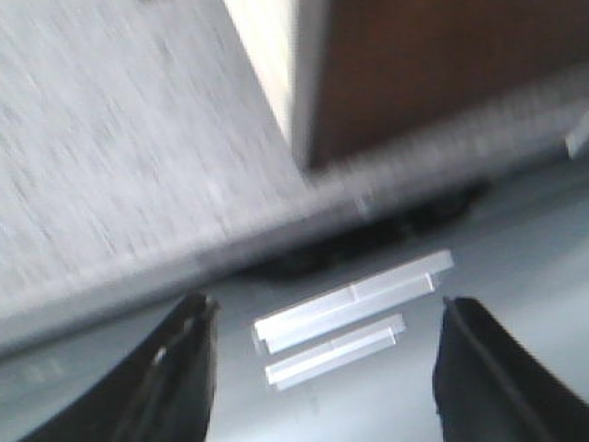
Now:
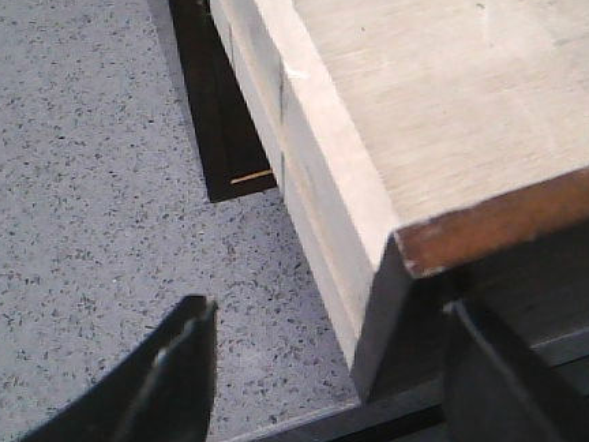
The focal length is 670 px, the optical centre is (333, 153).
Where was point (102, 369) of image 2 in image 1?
[30, 178]
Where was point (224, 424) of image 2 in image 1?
[166, 229]
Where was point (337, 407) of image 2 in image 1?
[289, 207]
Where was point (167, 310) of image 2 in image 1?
[97, 116]
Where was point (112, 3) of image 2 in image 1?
out of view
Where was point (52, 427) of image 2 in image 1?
on the gripper
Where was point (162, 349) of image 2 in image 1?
on the gripper
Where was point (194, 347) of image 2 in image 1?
on the gripper
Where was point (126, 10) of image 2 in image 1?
out of view
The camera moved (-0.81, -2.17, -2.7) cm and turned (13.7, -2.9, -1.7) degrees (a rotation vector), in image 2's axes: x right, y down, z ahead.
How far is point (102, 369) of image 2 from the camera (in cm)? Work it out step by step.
In image 1: (30, 178)
Lens distortion: small
With the camera's turn undone = (30, 178) rotated by (-13.7, 2.9, 1.7) degrees = (57, 332)
Shift in x = 57 - 102 = -45 px
Pixels from centre = 57 - 333 = -276 px
Depth = (focal length * move right - pixels from centre * move ahead) / shift = (670 * (-0.81) - (-276) * (-2.7)) / (-45) = (-542.7 - 745.2) / (-45) = -1287.9 / (-45) = 28.6 cm
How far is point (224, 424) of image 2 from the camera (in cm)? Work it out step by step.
In image 1: (166, 229)
Lens distortion: small
With the camera's turn undone = (166, 229) rotated by (-13.7, 2.9, 1.7) degrees = (189, 392)
Shift in x = 189 - 224 = -35 px
Pixels from centre = 189 - 333 = -144 px
Depth = (focal length * move right - pixels from centre * move ahead) / shift = (670 * (-0.81) - (-144) * (-2.7)) / (-35) = (-542.7 - 388.8) / (-35) = -931.5 / (-35) = 26.6 cm
